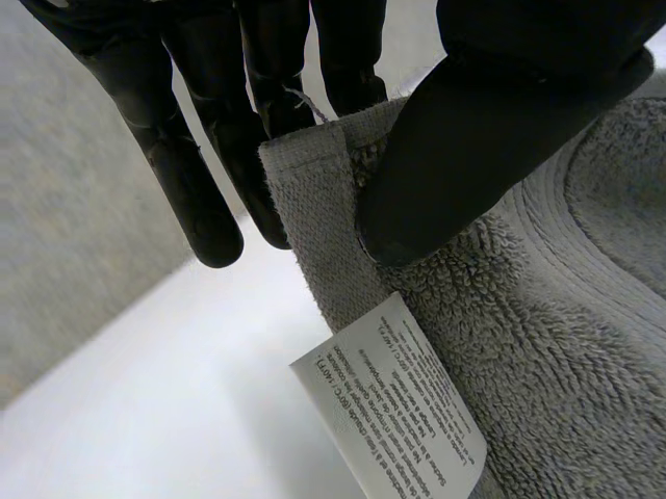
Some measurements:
Q1. Depth reading at the spot at pixel (76, 74)?
Options: 485 mm | 340 mm
A1. 485 mm

Q2. camera to the spot at pixel (152, 346) longer than camera to the spot at pixel (84, 429)?
Options: Yes | No
A2. Yes

Q3. Would you say the spot at pixel (60, 152) sits under 800 mm away from the camera?
Options: No | Yes
A3. Yes

Q4. I'd like the distance from the camera to the spot at pixel (1, 344).
Options: 511 mm | 877 mm
A4. 511 mm

Q5. please estimate depth for the spot at pixel (45, 119)
Options: 675 mm | 243 mm | 480 mm | 342 mm
A5. 480 mm

Q6. what is distance of the spot at pixel (42, 244) to the camera
Options: 107 mm | 508 mm | 233 mm
A6. 508 mm

Q7. distance from the spot at pixel (45, 119) to the spot at pixel (42, 244)?
Options: 286 mm | 994 mm | 533 mm | 153 mm
A7. 153 mm

